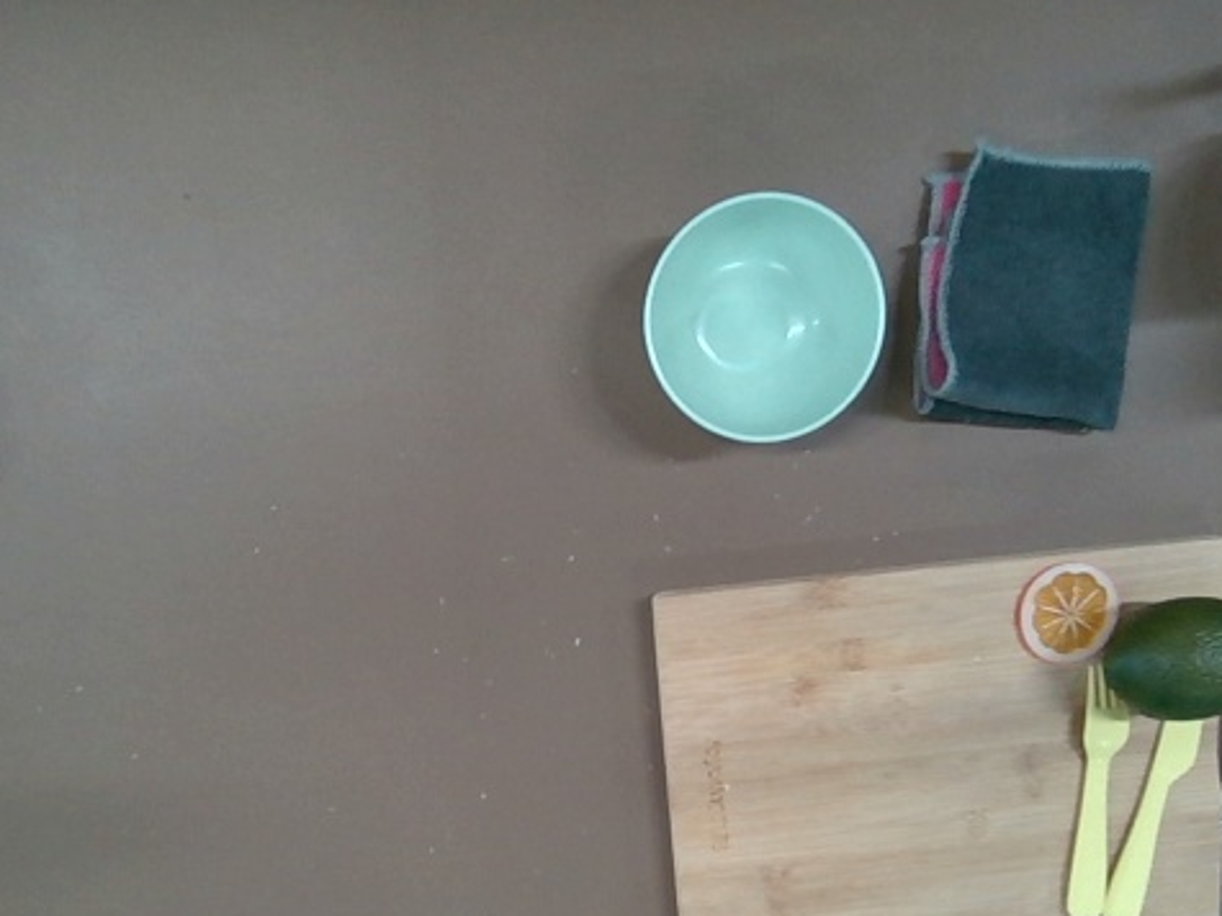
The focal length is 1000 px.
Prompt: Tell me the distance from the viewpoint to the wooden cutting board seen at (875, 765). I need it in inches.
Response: 22.7in.

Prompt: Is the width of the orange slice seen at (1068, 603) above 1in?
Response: Yes.

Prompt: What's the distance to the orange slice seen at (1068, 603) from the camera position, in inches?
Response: 21.9in.

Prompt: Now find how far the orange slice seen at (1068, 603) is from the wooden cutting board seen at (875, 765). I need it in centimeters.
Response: 14.1cm.

